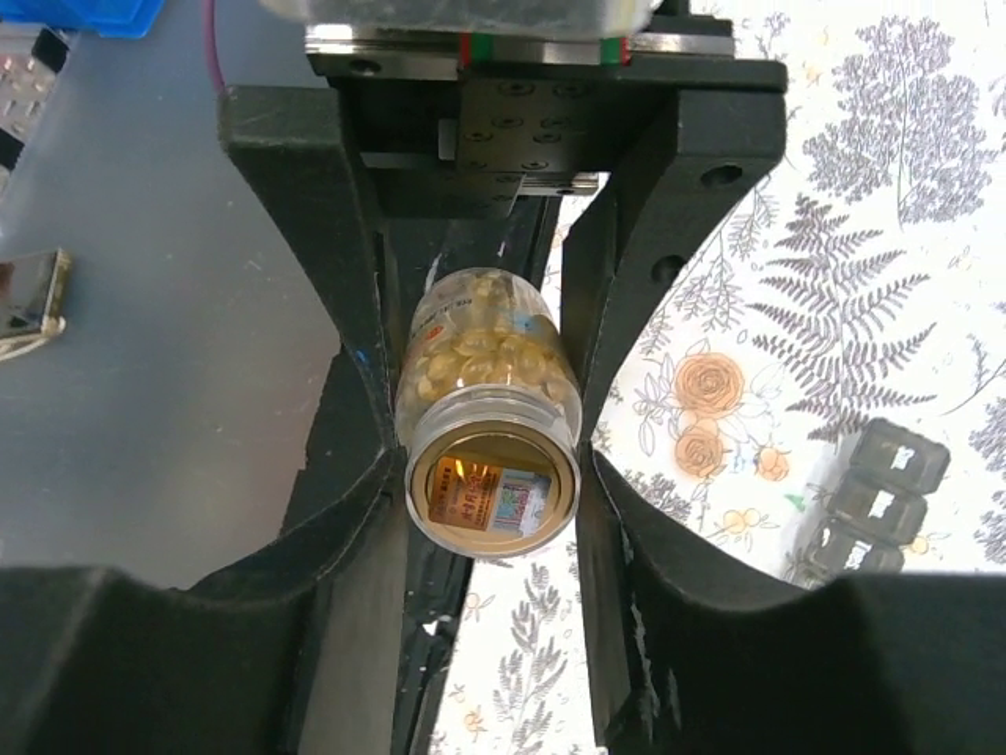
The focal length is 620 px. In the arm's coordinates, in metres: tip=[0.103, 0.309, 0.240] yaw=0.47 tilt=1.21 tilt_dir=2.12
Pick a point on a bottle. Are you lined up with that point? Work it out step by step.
Bottle: pixel (488, 409)
Spot straight below the gripper: (497, 463)
Gap right in the picture ~ 0.002 m
Gap up in the picture ~ 0.008 m
Picture right, in the arm's axes = (cos(yaw), sin(yaw)) = (cos(0.47), sin(0.47)) = (0.892, 0.453)
Picture up, in the arm's axes = (-sin(yaw), cos(yaw)) = (-0.453, 0.892)
Move = gap right * picture right + gap up * picture up = 0.002 * (0.892, 0.453) + 0.008 * (-0.453, 0.892) = (-0.002, 0.008) m
Goal = tip + move = (0.103, 0.309) + (-0.002, 0.008) = (0.101, 0.317) m
Distance to move = sqrt((-0.002)**2 + 0.008**2) = 0.008 m
Lined up (within 0.02 m)? 0.008 < 0.02, so yes
